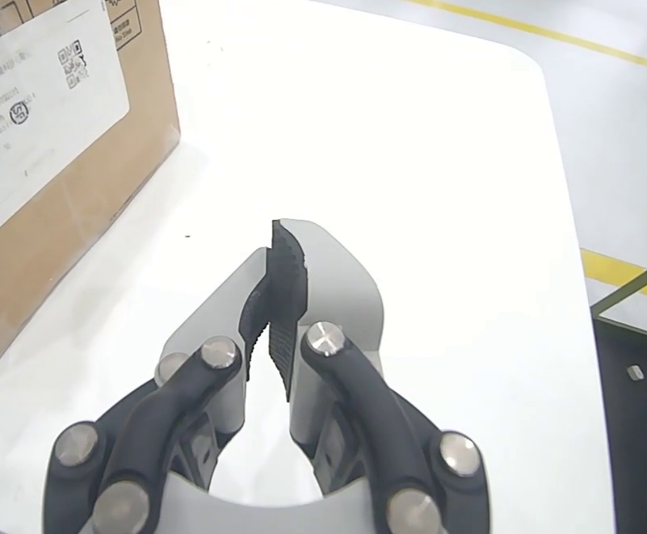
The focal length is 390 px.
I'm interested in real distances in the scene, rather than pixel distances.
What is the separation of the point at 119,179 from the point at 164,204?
0.039 meters

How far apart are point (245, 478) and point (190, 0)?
1.733 feet

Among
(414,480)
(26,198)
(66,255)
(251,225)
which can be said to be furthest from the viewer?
(251,225)

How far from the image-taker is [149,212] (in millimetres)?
279

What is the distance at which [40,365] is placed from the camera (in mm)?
209

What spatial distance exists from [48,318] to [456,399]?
0.854ft

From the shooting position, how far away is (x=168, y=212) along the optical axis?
28.2 cm

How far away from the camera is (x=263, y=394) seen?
0.230m

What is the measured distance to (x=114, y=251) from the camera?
0.840ft

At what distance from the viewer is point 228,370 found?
0.268 feet

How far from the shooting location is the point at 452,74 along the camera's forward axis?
44.4cm

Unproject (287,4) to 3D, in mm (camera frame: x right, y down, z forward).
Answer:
(-47, -337, 479)

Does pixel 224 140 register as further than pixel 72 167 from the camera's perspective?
Yes

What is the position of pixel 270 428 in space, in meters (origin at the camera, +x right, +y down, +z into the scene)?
(-0.032, 0.093, 0.221)

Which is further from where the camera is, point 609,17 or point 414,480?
point 609,17

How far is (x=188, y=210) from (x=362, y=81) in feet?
0.801

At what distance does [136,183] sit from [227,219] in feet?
0.244

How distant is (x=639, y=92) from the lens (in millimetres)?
1838

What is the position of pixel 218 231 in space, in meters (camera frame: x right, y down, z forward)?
(-0.081, -0.025, 0.281)

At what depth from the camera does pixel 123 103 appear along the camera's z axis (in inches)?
9.02

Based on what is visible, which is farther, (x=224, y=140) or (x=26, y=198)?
(x=224, y=140)

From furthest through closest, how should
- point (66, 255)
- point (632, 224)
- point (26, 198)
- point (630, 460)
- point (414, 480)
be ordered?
point (632, 224), point (630, 460), point (66, 255), point (26, 198), point (414, 480)

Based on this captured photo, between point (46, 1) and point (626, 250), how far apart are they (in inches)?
60.71
